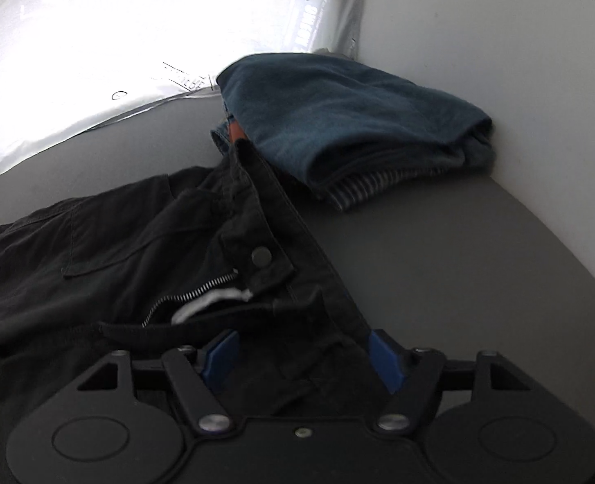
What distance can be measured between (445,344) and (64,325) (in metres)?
0.30

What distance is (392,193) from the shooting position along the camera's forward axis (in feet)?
1.15

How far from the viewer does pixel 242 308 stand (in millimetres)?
204

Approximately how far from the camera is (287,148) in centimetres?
27.5

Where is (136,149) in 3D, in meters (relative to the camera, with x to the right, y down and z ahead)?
(-0.257, -0.150, 0.425)

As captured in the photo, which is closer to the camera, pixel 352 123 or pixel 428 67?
pixel 352 123

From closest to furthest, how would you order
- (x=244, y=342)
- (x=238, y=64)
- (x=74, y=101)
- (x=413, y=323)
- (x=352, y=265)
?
(x=244, y=342) → (x=413, y=323) → (x=352, y=265) → (x=238, y=64) → (x=74, y=101)

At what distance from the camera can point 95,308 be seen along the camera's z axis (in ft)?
0.66

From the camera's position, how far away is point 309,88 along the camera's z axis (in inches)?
14.49

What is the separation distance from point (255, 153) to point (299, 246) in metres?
0.10

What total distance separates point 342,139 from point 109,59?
0.45 m

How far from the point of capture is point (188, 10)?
408mm

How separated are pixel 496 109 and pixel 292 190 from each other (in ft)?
1.00

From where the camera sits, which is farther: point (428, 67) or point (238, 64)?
point (428, 67)

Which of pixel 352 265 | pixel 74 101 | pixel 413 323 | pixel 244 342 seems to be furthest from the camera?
pixel 74 101

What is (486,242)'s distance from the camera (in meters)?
0.30

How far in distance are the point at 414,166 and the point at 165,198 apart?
287 millimetres

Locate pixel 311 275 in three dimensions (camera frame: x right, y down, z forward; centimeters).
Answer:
(1.1, 2.7, 24.7)

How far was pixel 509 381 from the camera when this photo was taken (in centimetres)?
6.5

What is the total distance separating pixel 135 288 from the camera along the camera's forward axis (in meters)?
0.21

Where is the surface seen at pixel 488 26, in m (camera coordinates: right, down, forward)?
(0.256, -0.301, 0.277)

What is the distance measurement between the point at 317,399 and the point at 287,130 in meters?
0.26

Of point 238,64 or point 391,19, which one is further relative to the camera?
point 391,19
